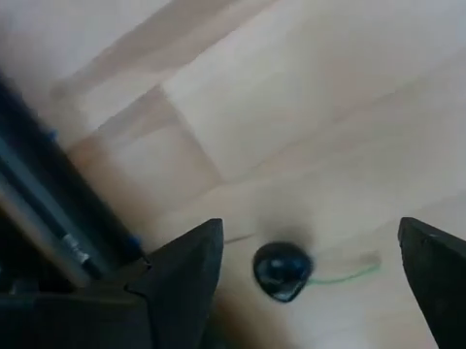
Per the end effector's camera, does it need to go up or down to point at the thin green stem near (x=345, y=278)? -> down
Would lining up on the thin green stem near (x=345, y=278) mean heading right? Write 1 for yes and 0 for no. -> 1
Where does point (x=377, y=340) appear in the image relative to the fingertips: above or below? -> below
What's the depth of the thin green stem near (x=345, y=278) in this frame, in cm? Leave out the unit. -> 14.5
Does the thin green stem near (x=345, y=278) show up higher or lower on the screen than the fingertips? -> lower
